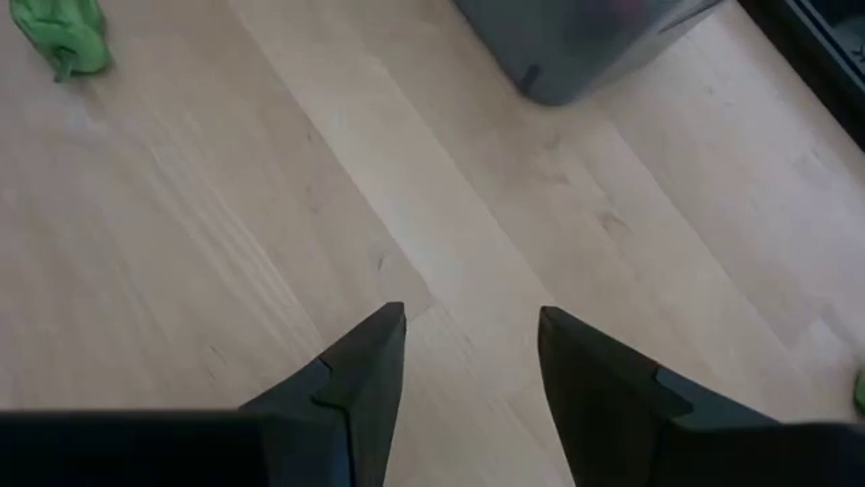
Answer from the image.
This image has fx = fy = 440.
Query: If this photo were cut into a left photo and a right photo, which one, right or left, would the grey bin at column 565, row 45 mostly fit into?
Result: Right
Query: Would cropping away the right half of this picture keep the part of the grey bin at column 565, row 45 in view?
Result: No
